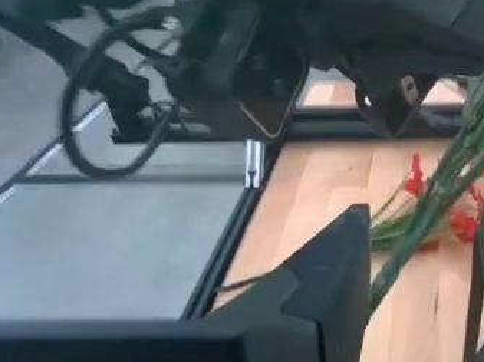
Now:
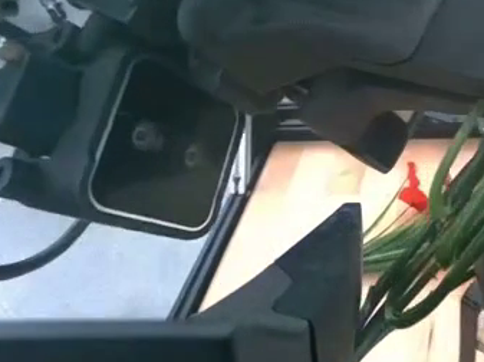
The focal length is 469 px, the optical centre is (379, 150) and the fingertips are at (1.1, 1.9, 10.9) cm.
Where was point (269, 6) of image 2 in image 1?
out of view
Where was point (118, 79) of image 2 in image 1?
[253, 21]
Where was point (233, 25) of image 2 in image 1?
out of view
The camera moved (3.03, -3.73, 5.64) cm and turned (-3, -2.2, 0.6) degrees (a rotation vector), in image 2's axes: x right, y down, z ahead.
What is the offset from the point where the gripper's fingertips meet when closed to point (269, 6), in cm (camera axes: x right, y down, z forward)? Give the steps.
Match in image 1: out of view, so can't triangulate
Depth by eye: about 10.0 cm
Right of the camera = (x - centre x) * depth / focal length = (269 - 379) * 10.0 / 469 = -2.3 cm
Down from the camera = (y - centre y) * depth / focal length = (6 - 150) * 10.0 / 469 = -3.1 cm
Offset = (right, down, depth) - fingertips = (-2.3, -3.1, 10.0) - (1.1, 1.9, 10.9) = (-3.4, -5.0, -0.9) cm
If I closed now, would that point be between the fingertips? no
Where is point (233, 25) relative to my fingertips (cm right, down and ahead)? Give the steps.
Match in image 1: out of view, so can't triangulate
Depth by eye: about 10.2 cm
Right of the camera = (x - centre x) * depth / focal length = (233 - 379) * 10.2 / 469 = -3.2 cm
Down from the camera = (y - centre y) * depth / focal length = (25 - 150) * 10.2 / 469 = -2.7 cm
Offset = (right, down, depth) - fingertips = (-3.2, -2.7, 10.2) - (1.1, 1.9, 10.9) = (-4.3, -4.6, -0.7) cm
If I closed now, would that point be between the fingertips? no
